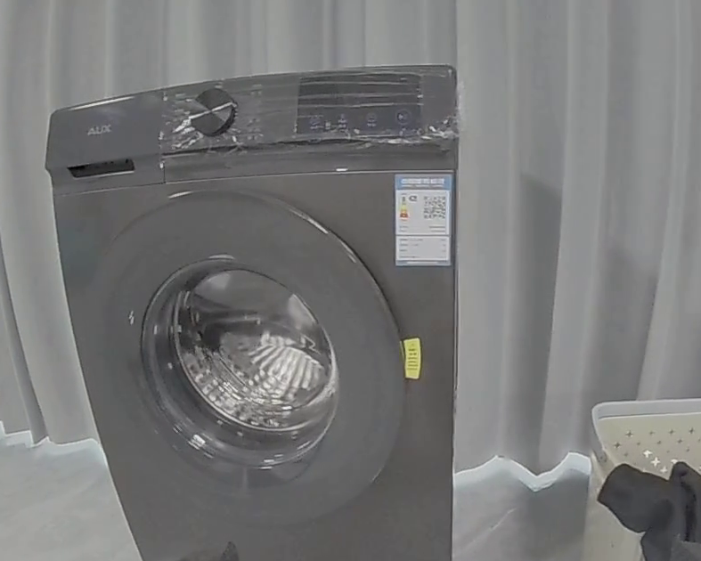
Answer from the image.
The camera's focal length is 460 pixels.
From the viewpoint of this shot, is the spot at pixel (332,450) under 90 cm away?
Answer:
yes
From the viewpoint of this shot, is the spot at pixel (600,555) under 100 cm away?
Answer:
yes
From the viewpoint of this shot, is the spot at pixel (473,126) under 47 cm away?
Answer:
no
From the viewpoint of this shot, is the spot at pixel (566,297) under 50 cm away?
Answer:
no
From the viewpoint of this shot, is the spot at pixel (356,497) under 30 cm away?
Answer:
no
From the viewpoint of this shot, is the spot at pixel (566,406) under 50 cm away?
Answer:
no
